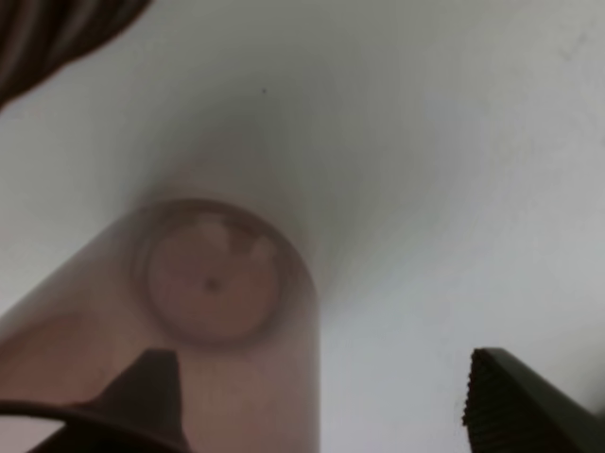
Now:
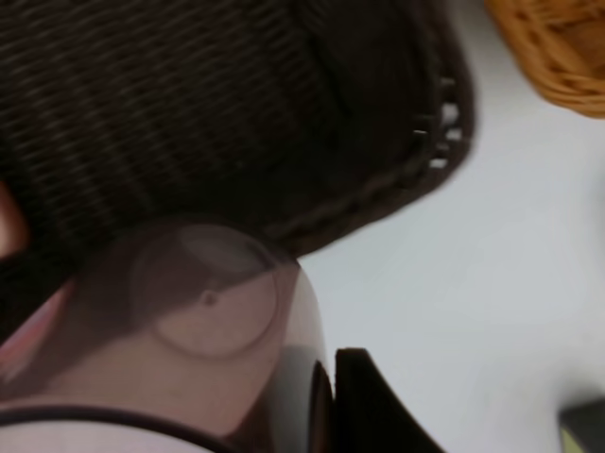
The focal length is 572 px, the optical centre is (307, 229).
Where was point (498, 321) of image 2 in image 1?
[466, 270]
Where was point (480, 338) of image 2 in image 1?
[433, 302]
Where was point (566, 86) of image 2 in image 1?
out of view
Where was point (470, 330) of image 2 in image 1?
[412, 290]
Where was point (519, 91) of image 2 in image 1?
out of view
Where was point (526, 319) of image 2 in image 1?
[520, 264]
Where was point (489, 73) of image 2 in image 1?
out of view
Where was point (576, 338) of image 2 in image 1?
out of view
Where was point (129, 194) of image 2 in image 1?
out of view
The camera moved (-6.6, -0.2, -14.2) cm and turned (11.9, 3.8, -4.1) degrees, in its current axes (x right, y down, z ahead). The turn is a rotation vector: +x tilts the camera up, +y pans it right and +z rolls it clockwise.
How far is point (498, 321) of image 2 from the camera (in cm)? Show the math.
Match in image 1: (466, 270)
Lens distortion: small
Without the rotation = (466, 270) rotated by (-11.9, -3.8, 4.1) degrees = (423, 402)
Parallax in y = 402 - 321 = 81 px
Pixels from centre = 402 - 229 = 173 px
Depth = (focal length * move down - pixels from centre * move ahead) / parallax = (572 * (-0.2) - 173 * (-14.2)) / 81 = (-114.4 - (-2456.6)) / 81 = 2342.2 / 81 = 28.9 cm
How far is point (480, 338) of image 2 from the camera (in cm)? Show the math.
Match in image 1: (433, 302)
Lens distortion: small
Without the rotation = (433, 302) rotated by (-11.9, -3.8, 4.1) degrees = (389, 434)
Parallax in y = 434 - 338 = 96 px
Pixels from centre = 434 - 229 = 205 px
Depth = (focal length * move down - pixels from centre * move ahead) / parallax = (572 * (-0.2) - 205 * (-14.2)) / 96 = (-114.4 - (-2911)) / 96 = 2796.6 / 96 = 29.1 cm
